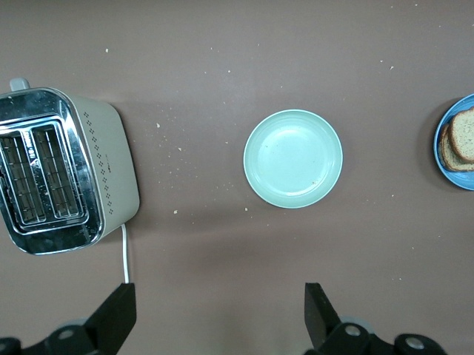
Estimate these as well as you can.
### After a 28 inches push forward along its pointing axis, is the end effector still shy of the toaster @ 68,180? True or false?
false

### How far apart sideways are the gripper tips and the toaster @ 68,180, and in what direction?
left by 10 inches

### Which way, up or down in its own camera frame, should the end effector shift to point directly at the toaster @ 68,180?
up

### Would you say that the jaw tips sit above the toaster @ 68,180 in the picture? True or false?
false

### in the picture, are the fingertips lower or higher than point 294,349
higher

